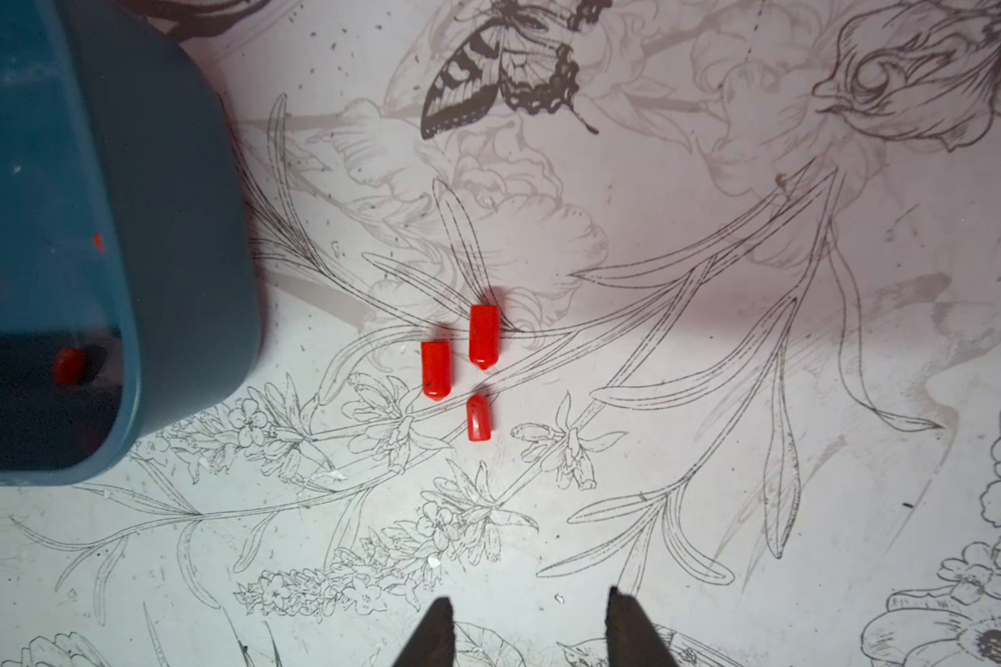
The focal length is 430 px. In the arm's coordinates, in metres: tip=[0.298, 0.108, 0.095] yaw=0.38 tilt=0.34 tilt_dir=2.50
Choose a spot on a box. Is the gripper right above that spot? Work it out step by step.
Box: pixel (182, 200)
Going straight down, the gripper lands at: (574, 468)
Gap right in the image ≈ -0.132 m
Gap up in the image ≈ 0.095 m
Image right, in the arm's axes = (cos(yaw), sin(yaw)) = (cos(0.38), sin(0.38)) = (0.929, 0.371)
Image up, in the arm's axes = (-sin(yaw), cos(yaw)) = (-0.371, 0.929)
Move = gap right · image right + gap up · image up = -0.132 · (0.929, 0.371) + 0.095 · (-0.371, 0.929) = (-0.158, 0.039) m
New position = tip + move = (0.298, 0.108) + (-0.158, 0.039) = (0.140, 0.147) m
Distance to move = √((-0.158)² + 0.039²) = 0.163 m
Lined up (within 0.02 m)? 0.163 ≥ 0.02, so no
